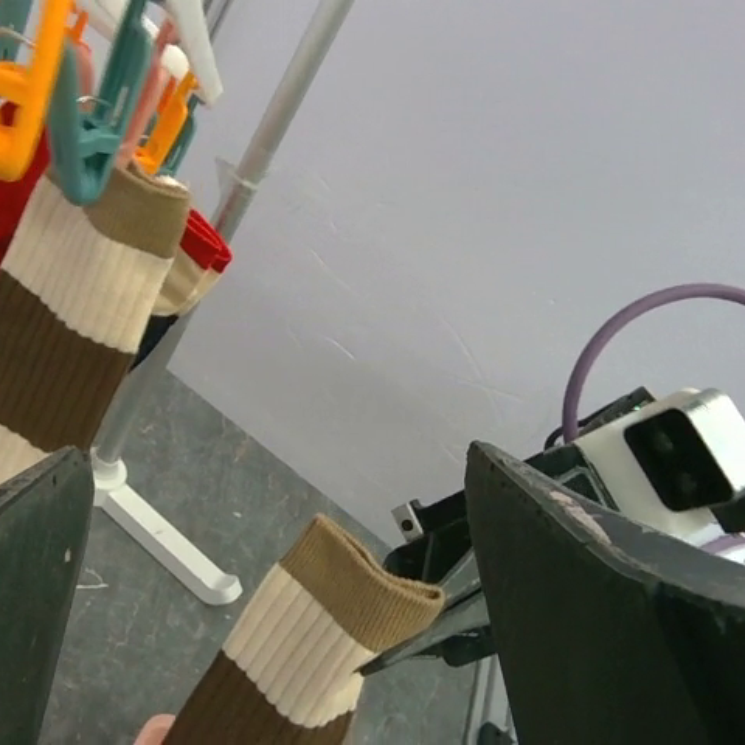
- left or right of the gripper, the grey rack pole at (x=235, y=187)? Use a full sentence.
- To bring the tool in line with the grey rack pole at (x=235, y=187), nudge it left.
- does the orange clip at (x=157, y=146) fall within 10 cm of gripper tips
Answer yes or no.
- No
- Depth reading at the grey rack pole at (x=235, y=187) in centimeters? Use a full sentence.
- The camera depth at the grey rack pole at (x=235, y=187) is 51.0 cm.
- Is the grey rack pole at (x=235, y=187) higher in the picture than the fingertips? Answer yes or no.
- Yes.
